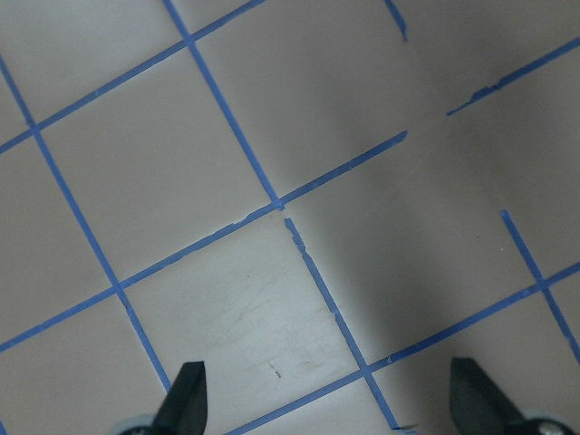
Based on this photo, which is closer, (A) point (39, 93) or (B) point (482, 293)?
(B) point (482, 293)

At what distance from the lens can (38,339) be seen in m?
0.562

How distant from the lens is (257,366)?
1.772 ft

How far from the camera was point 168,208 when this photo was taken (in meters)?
0.545

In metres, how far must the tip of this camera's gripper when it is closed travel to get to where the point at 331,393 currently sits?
0.410

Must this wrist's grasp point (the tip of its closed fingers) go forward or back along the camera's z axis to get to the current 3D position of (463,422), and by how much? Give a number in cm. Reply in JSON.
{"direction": "back", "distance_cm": 2.6}

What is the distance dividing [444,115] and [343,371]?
1.126ft

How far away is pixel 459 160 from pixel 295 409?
37.4 centimetres

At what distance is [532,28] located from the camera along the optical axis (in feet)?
1.670

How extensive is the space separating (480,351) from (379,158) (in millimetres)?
270

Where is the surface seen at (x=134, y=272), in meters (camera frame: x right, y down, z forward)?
(-0.207, 0.069, 0.550)

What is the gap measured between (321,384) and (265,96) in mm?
373

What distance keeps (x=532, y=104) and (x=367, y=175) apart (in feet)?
0.708

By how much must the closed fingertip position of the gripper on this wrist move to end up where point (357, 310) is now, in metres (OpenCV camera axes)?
(0.069, 0.057, 0.369)

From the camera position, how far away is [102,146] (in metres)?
0.550

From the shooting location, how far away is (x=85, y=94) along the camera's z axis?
551 mm

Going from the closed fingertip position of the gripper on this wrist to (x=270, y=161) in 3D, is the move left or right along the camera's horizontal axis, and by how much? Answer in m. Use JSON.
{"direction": "left", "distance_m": 0.040}

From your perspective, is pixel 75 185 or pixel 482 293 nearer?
pixel 482 293

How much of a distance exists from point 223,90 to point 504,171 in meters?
0.364

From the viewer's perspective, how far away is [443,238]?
52.0 centimetres

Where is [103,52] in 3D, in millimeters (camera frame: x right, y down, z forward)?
(-246, -218, 548)

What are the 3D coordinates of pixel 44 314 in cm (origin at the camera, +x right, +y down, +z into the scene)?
(-33.1, 12.8, 56.0)

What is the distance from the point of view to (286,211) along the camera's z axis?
53.4cm

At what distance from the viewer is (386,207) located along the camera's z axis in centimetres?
52.5
